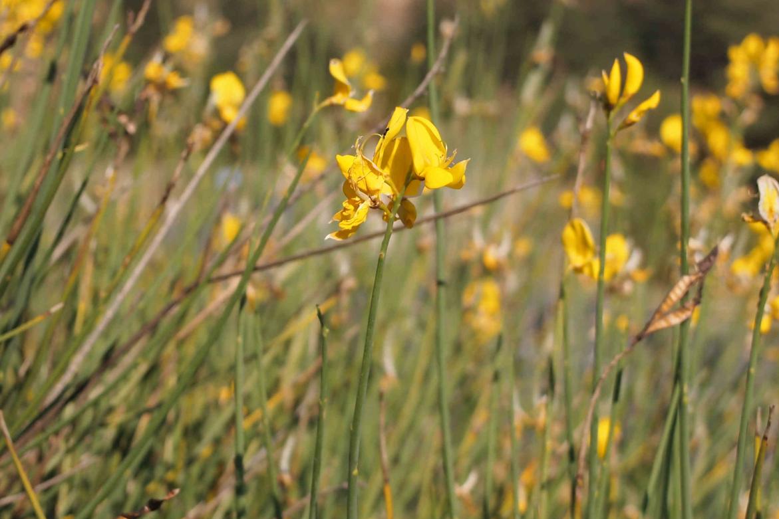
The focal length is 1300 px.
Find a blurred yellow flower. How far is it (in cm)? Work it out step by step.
Position in the image: (626, 90)
Edge pixels: (616, 58), (635, 123)
Apparent size = √((635 − 616)² + (123 − 58)²) = 68 px
Actual size ≈ 2.4 cm
Depth = focal length × actual size / apparent size = 1300 × 2.4 / 68 = 45.9 cm
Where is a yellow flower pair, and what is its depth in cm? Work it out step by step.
Position in the image: (395, 173)
Edge pixels: (328, 236), (442, 137)
Apparent size = √((442 − 328)² + (236 − 137)²) = 151 px
Actual size ≈ 4.2 cm
Depth = focal length × actual size / apparent size = 1300 × 4.2 / 151 = 36.2 cm
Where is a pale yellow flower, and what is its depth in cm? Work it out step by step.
Position in the image: (770, 201)
Edge pixels: (766, 175), (773, 230)
Apparent size = √((773 − 766)² + (230 − 175)²) = 55 px
Actual size ≈ 1.8 cm
Depth = focal length × actual size / apparent size = 1300 × 1.8 / 55 = 42.5 cm
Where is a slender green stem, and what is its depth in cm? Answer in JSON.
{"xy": [351, 502], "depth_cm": 35.4}
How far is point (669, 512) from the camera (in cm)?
46.1
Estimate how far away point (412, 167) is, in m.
0.361
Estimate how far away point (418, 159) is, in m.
0.355
